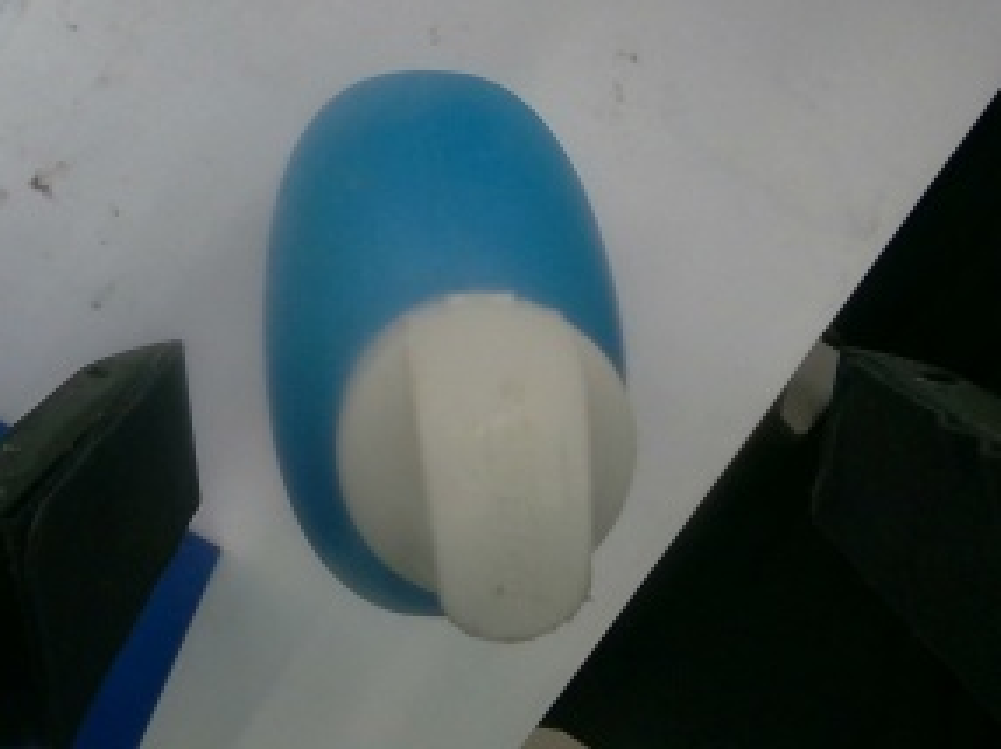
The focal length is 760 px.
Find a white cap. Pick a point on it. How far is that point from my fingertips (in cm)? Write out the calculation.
Where the fingertips would meet: pixel (492, 380), depth ≈ 11.4 cm
White cap: pixel (491, 463), depth ≈ 7.1 cm
Forward = object depth − fingertip depth = 7.1 − 11.4 = -4.3 cm
Right of the fingertips ≈ -0.4 cm
Down from the fingertips ≈ 0.5 cm
Straight-line distance = √(forward² + right² + down²) = √((-4.3)² + (-0.4)² + 0.5²) = 4.3 cm
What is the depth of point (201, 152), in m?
0.254
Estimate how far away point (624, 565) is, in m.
0.291
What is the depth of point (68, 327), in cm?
25.6
